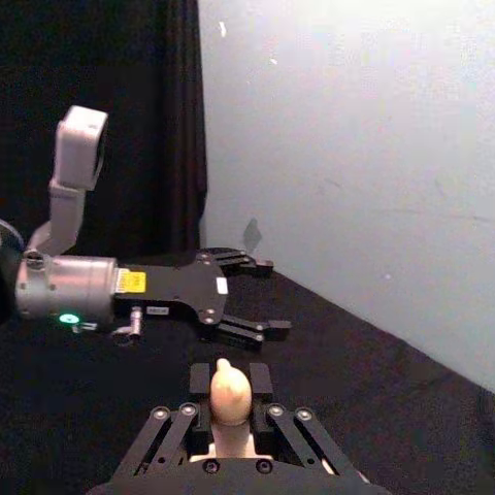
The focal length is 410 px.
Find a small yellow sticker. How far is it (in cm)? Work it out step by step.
Location: (131, 281)
Edges: (118, 281), (145, 281)
Span in the image = 145 - 118 = 27 px
Actual span ≈ 2.4 cm
Depth = focal length × actual span / span in the image = 410 × 2.4 / 27 = 36.4 cm
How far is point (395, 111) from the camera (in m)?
0.50
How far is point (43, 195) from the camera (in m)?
0.86
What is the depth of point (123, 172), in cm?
93.1
